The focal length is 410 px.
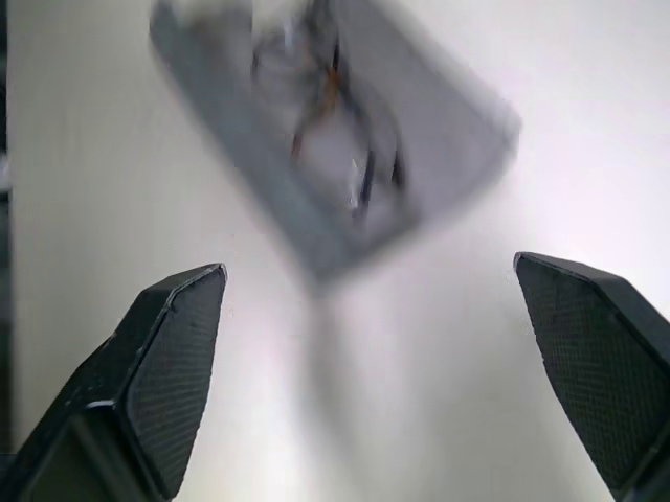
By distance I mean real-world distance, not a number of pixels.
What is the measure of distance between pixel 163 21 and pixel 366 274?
19.6 cm

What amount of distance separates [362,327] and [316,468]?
56mm

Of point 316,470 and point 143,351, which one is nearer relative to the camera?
point 143,351

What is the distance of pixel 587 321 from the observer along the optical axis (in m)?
0.073

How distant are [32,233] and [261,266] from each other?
0.100 m

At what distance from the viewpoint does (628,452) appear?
0.209 ft

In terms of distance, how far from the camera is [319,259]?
186 mm

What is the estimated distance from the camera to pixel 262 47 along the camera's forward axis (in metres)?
0.246

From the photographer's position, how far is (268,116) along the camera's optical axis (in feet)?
0.728

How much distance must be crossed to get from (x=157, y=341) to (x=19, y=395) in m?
0.125

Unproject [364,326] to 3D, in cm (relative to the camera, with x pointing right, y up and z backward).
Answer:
(1.4, -3.2, -17.5)

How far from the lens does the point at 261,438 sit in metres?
0.149

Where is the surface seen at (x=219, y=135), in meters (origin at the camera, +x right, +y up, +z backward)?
(-0.058, 0.060, -0.212)

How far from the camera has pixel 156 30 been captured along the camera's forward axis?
239 mm

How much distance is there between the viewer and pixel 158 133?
0.209 meters

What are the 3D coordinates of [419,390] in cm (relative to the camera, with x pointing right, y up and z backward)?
(3.4, -5.5, -16.4)

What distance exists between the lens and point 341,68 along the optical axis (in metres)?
0.247

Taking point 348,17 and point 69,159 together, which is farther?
point 348,17

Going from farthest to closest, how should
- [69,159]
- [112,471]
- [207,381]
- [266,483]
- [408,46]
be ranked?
[408,46], [69,159], [266,483], [207,381], [112,471]

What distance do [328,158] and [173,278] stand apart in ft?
0.476

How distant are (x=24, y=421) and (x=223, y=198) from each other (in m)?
0.115

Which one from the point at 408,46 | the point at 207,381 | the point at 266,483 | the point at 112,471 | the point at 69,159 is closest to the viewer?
the point at 112,471

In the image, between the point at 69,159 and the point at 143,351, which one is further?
the point at 69,159
